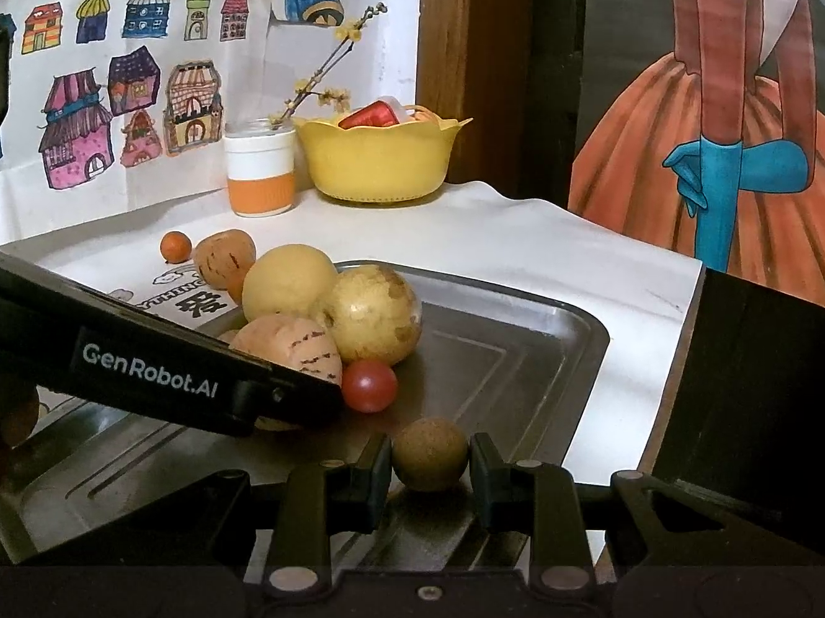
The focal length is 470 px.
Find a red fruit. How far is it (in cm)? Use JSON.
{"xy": [368, 380], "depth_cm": 19.0}
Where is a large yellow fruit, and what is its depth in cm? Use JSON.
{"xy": [371, 310], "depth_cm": 20.1}
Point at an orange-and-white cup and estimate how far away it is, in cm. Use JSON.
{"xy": [257, 150], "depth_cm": 43.5}
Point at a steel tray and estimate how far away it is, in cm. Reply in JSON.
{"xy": [509, 364], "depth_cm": 24.2}
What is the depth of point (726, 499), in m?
0.81
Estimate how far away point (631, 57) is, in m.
0.60
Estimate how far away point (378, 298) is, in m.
0.20
